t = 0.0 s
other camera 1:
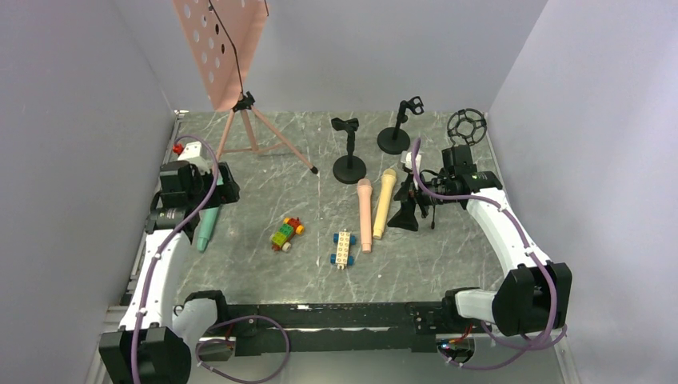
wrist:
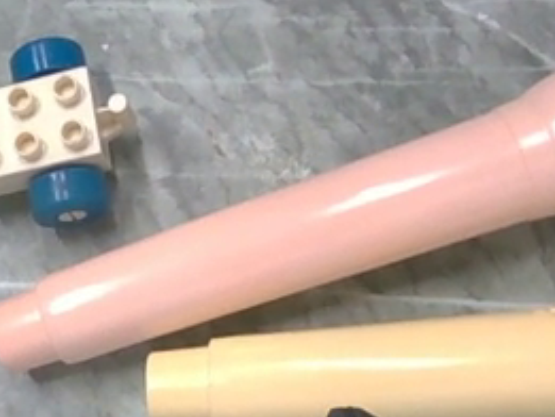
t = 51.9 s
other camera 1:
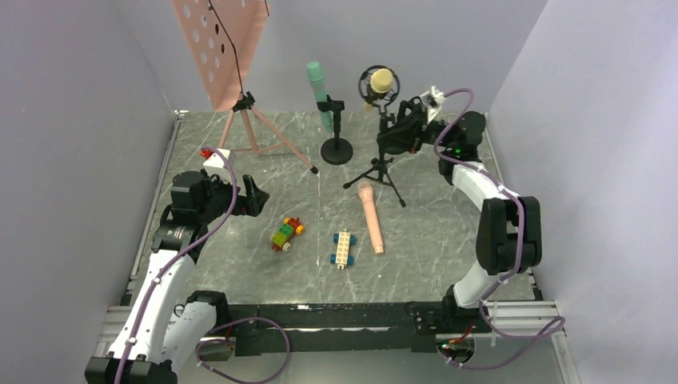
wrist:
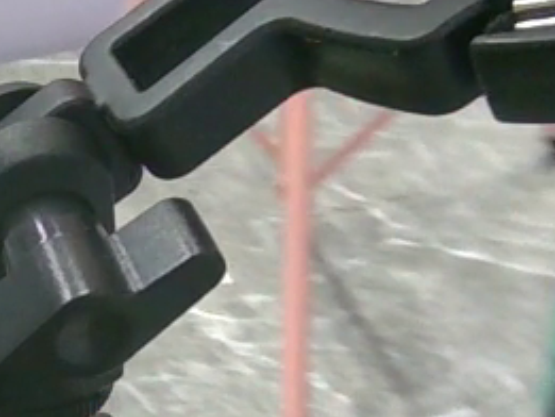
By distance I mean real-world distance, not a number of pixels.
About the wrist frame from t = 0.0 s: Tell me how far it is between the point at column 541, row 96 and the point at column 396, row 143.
0.05 m

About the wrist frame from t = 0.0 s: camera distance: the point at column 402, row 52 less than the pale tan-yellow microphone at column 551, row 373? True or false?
False

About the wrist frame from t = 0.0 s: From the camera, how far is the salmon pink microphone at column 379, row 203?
0.29 m

